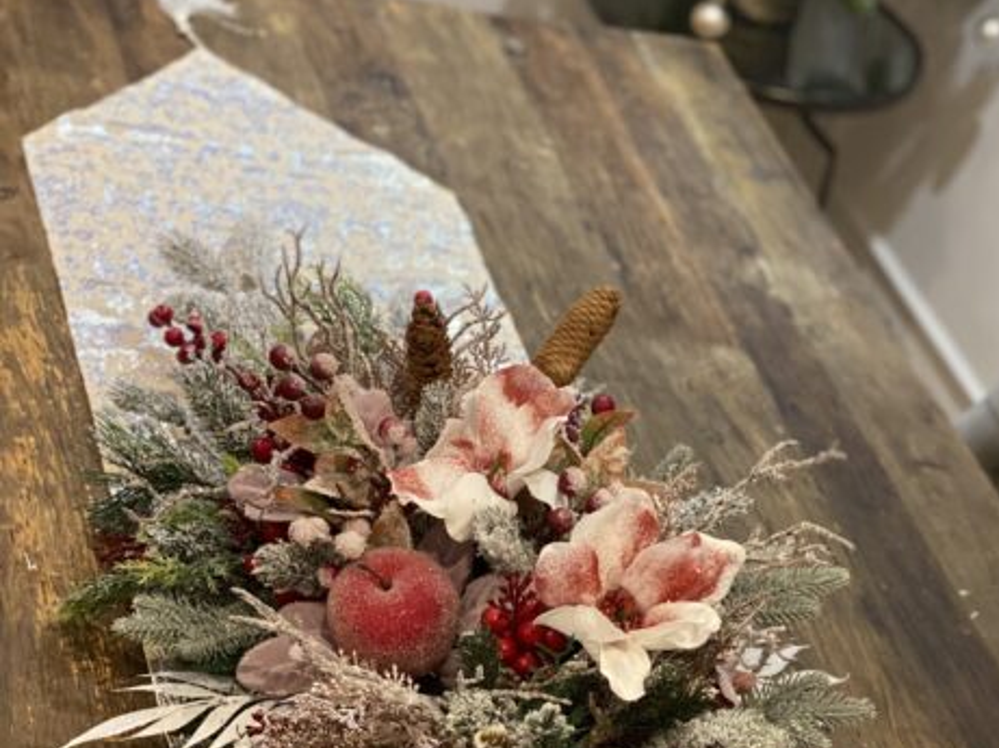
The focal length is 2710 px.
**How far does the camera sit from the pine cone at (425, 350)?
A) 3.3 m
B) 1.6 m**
B

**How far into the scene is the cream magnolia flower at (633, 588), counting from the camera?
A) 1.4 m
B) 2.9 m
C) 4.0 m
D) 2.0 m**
A

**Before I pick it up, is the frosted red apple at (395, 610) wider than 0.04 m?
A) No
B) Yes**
B

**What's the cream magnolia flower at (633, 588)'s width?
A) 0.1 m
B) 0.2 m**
A

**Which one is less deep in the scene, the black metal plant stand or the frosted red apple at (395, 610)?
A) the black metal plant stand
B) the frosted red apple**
B

